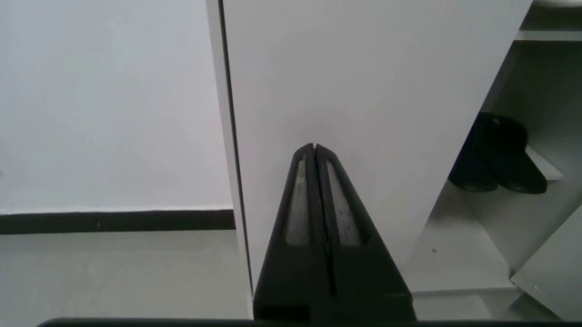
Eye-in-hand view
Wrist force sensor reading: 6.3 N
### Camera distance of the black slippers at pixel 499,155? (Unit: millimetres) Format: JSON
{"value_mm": 428}

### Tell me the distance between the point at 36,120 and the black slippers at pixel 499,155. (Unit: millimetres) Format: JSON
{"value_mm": 781}

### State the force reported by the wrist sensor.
6.3 N

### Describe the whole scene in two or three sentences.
A large white cabinet door stands open in the middle of the view, with the black gripper in front of it. To the right, the inside of the cabinet holds a dark pair of what looks like slippers. On the left are a plain white wall with a dark strip along its base and a pale floor.

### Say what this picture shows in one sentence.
A black gripper points toward an open white cabinet door, with dark footwear on a shelf to the right.

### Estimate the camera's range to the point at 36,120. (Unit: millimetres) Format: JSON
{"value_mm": 544}

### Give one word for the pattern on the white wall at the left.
Plain

